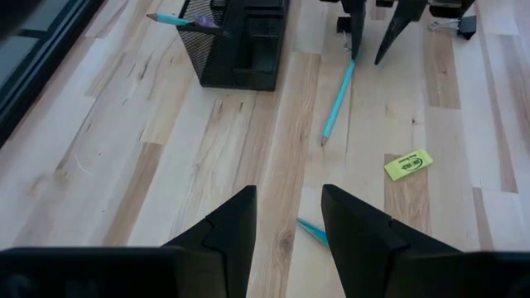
The thin teal pen at (332,119), when compared with the black organizer at (234,50) in the photo, sits on the right.
In image terms, the vertical direction the black organizer at (234,50) must move to reach the thin teal pen at (332,119) is down.
